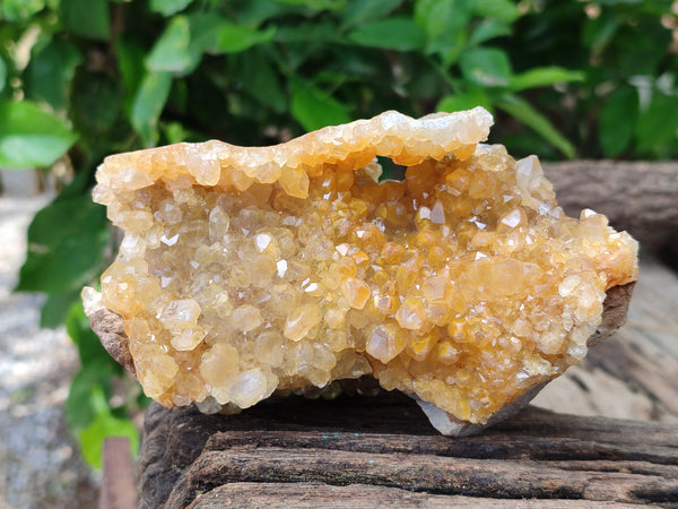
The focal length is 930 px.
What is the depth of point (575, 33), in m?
0.421
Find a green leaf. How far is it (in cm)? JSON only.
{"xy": [64, 246], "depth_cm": 35.3}
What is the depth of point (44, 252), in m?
0.351
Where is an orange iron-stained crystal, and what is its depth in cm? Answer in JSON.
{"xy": [355, 266], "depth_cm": 23.9}
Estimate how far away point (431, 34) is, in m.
0.333
